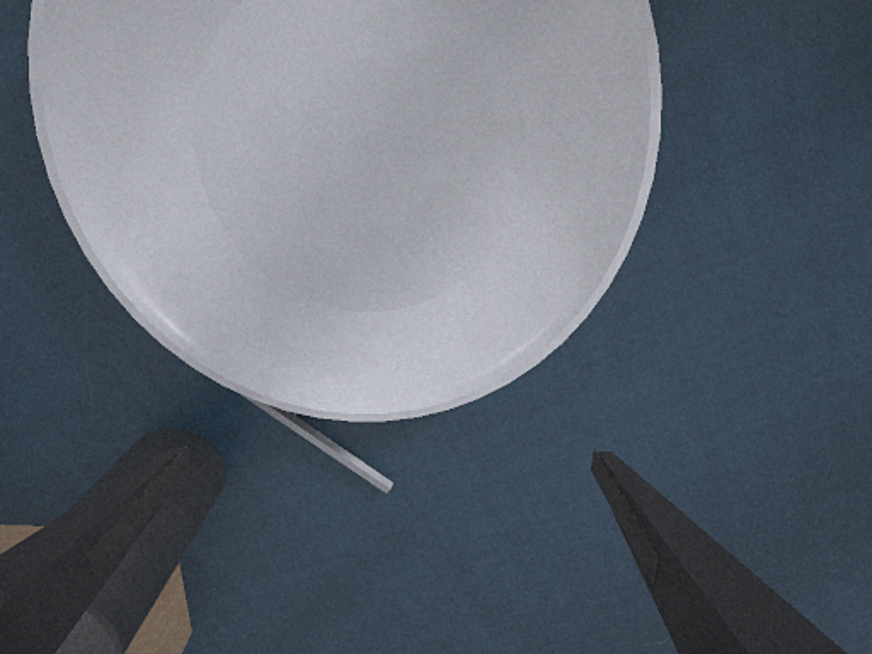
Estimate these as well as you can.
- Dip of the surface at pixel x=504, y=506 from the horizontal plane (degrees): 0
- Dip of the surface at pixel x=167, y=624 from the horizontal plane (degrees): 90
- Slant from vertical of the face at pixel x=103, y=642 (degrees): 89
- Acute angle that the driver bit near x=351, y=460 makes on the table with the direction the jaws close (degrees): 41
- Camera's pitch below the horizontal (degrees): 69
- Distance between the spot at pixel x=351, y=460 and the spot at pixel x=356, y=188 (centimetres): 9.1
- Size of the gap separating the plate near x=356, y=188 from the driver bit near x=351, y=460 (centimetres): 1.4
